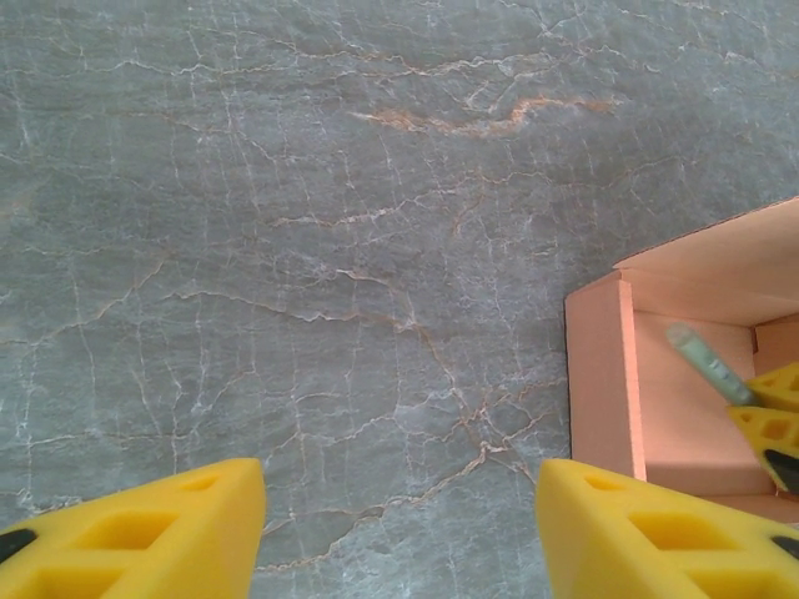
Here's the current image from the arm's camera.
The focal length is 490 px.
Prompt: On which side should I place a label so it sits over the box at 602,376, right or left?
Response: Right.

Prompt: For the marker at 708,365 to stay on its side of the gripper but get farther away, must it move left or right in the camera's view?
Response: Right.

Prompt: As a diptych made by cutting this image in two, which panel shows the marker at 708,365, right or left?
Response: Right.

